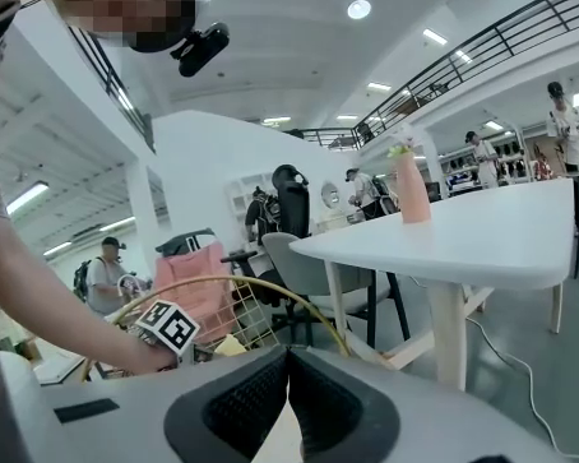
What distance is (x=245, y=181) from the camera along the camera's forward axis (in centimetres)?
330.6

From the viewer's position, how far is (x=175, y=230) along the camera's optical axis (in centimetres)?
300.3

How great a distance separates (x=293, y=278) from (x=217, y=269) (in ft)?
3.258

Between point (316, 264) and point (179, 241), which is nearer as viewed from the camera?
point (316, 264)

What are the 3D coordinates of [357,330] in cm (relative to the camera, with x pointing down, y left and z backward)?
(68.6, -47.5, -118.4)

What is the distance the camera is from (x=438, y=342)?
192 millimetres

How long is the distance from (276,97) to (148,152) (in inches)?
216.48

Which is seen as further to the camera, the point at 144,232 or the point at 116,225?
the point at 116,225

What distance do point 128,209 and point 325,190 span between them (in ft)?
15.067

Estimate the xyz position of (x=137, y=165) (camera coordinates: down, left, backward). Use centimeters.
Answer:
(-95.2, 209.8, -221.0)

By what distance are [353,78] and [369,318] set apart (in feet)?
23.068

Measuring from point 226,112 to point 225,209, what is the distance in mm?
5338

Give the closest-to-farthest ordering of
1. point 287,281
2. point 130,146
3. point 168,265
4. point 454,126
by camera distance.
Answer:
point 287,281 < point 168,265 < point 130,146 < point 454,126

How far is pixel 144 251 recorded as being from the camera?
7.026 ft

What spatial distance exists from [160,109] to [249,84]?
2.893 metres

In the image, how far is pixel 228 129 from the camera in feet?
11.035

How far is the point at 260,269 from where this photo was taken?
285.1 cm

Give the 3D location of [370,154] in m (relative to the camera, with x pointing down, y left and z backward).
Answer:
(-2.413, -2.499, -5.552)

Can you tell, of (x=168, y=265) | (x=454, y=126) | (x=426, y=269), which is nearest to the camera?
(x=426, y=269)

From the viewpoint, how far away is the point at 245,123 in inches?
136.87

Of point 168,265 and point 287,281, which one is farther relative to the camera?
point 168,265

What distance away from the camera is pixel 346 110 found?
7067mm

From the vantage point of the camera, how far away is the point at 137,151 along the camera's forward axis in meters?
2.146
